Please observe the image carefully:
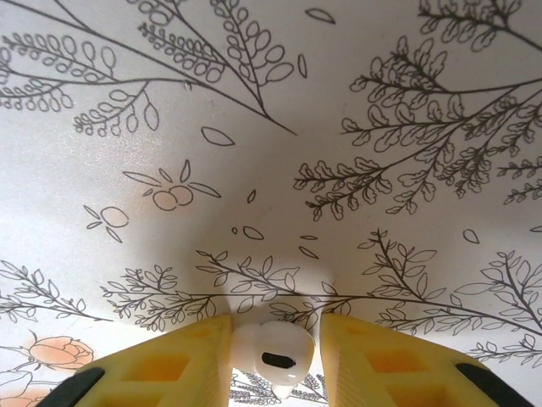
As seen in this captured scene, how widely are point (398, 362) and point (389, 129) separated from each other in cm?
5.0

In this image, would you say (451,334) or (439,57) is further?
(451,334)

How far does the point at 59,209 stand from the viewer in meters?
0.072

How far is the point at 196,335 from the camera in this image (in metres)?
0.078

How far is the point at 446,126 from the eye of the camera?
0.204 feet

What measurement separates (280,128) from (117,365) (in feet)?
0.184

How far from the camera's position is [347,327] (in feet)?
0.264

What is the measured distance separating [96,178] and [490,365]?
12.4 cm

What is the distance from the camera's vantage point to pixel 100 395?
0.055 meters

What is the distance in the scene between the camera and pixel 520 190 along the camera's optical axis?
0.069 m

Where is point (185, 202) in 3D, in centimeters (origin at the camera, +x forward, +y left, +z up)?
(7.1, 1.9, 0.0)

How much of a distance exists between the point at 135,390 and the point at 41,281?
45mm

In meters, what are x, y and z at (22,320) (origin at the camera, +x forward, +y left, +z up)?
(0.091, 0.070, -0.033)

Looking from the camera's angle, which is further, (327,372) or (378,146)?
(327,372)

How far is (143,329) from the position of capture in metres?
0.093

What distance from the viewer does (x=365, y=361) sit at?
0.065 m

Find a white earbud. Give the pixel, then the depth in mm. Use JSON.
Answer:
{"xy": [273, 357], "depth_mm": 84}
